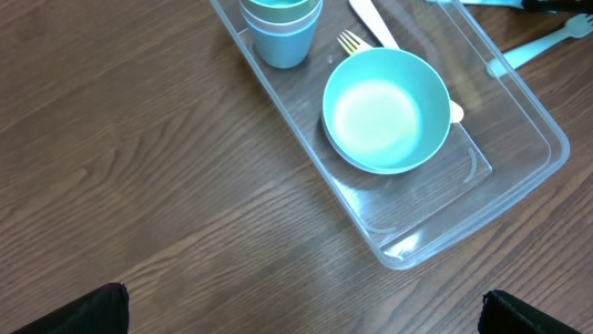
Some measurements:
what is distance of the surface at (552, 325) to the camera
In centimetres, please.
7.0 centimetres
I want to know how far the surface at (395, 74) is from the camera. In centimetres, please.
36.5 centimetres
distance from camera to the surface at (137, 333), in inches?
14.0 inches
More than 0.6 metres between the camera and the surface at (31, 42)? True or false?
False
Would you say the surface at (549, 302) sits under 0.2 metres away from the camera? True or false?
False
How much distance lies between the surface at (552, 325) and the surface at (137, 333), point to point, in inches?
14.9 inches
